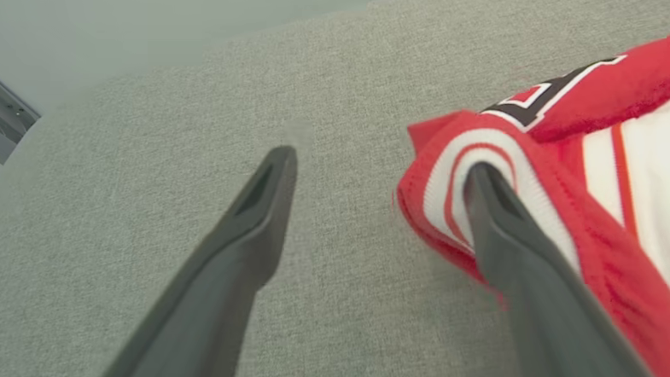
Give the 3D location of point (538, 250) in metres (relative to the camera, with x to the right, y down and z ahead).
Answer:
(0.037, 0.011, 0.075)

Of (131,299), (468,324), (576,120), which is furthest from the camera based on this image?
(131,299)

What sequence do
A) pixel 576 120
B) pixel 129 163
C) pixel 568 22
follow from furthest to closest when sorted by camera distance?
pixel 129 163
pixel 568 22
pixel 576 120

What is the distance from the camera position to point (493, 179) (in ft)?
0.30

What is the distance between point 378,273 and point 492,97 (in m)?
0.12

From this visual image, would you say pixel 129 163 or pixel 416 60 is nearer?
pixel 416 60

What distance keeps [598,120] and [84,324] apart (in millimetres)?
272

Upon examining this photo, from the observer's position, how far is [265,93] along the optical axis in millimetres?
300

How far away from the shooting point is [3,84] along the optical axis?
2.590 ft

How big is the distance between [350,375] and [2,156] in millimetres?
796

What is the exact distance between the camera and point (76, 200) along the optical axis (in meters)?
0.30

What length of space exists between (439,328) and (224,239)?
0.439 feet

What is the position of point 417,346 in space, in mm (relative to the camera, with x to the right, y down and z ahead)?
(35, 67, 184)

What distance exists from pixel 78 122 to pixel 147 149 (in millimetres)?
103

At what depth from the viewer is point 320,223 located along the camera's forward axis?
8.93 inches

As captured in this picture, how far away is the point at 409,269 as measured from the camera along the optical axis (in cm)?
20.1

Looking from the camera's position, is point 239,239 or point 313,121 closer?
point 239,239

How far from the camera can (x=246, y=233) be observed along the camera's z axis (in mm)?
81

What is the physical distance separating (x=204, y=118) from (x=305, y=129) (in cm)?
8.7

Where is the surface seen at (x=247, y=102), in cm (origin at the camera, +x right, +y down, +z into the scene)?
(-6.3, -6.2, 30.0)

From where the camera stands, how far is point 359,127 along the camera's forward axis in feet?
0.84

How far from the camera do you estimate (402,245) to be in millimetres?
208

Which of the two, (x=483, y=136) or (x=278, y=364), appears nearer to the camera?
(x=483, y=136)
